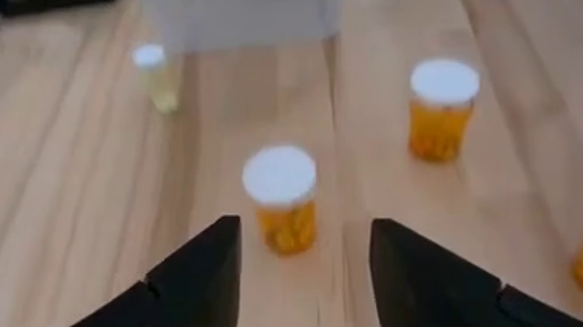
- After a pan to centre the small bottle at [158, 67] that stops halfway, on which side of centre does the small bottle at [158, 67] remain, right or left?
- left
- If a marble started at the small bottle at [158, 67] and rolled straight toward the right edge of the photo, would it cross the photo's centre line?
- yes
